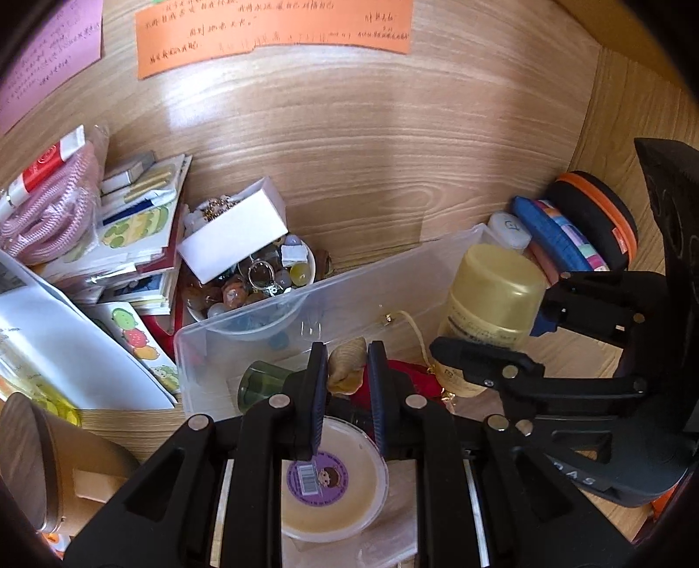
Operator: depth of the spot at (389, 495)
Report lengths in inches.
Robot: 5.5 in
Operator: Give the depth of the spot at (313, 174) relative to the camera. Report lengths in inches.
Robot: 8.6 in
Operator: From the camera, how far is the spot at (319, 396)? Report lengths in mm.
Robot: 85 mm
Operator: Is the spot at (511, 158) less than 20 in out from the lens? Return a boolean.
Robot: True
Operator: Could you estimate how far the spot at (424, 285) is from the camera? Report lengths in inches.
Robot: 8.8 in
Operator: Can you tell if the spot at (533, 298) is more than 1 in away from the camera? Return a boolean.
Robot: True
